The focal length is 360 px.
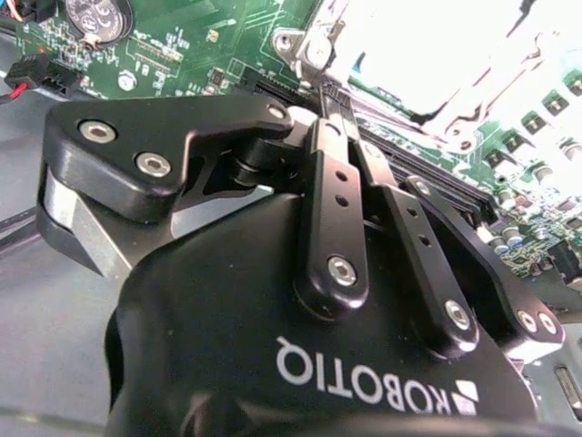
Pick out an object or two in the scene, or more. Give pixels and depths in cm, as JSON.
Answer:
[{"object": "glaring silvery cover", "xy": [436, 55], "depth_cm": 12.7}]

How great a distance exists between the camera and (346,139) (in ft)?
0.43

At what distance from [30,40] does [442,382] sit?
0.18 meters

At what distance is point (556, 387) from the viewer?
0.555 feet

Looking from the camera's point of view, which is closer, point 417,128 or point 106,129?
point 106,129

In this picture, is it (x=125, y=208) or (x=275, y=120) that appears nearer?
(x=125, y=208)

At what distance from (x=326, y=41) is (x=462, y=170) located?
0.289ft

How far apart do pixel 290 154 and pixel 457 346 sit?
0.08 meters

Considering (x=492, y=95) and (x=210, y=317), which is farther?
(x=492, y=95)

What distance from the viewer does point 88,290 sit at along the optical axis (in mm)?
112

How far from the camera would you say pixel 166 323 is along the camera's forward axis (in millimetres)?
59

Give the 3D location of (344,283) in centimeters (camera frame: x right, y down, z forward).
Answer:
(1.1, 1.4, 7.3)

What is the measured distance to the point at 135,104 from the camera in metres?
0.09

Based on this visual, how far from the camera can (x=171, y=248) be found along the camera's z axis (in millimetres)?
71

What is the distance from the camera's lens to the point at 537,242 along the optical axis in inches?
7.67

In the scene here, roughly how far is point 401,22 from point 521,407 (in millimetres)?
116

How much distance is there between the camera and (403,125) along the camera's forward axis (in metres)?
0.15

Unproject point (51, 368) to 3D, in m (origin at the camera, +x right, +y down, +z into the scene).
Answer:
(-0.063, 0.040, 0.094)
